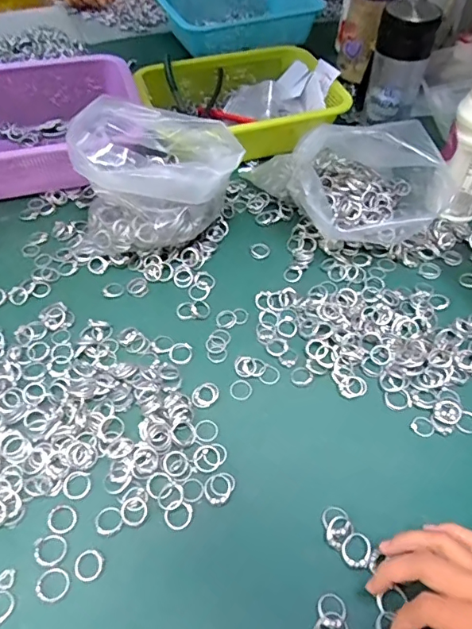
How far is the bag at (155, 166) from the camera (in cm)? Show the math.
Edges: (67, 151), (244, 151)
Real size ~ 19.1 cm
Apparent size = 244 - 67 = 177 px
Focal length ~ 480 px
Depth = focal length * real size / apparent size = 480 * 19.1 / 177 = 51.8 cm
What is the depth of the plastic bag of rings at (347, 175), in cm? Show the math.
Edges: (241, 174), (449, 174)
Real size ~ 23.0 cm
Apparent size = 449 - 241 = 208 px
Depth = focal length * real size / apparent size = 480 * 23.0 / 208 = 53.1 cm
